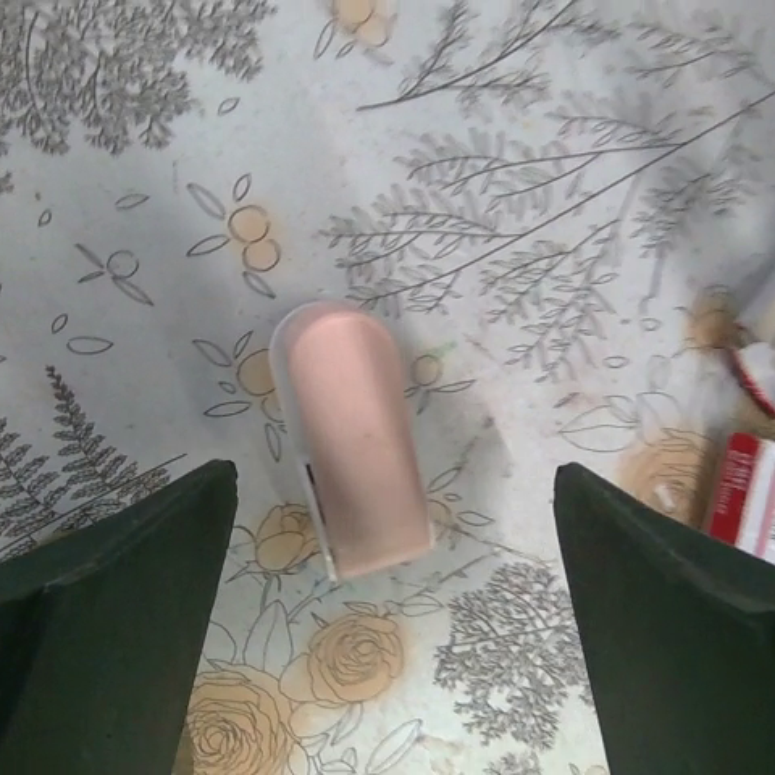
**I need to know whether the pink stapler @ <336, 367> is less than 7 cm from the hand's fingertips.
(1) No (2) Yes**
2

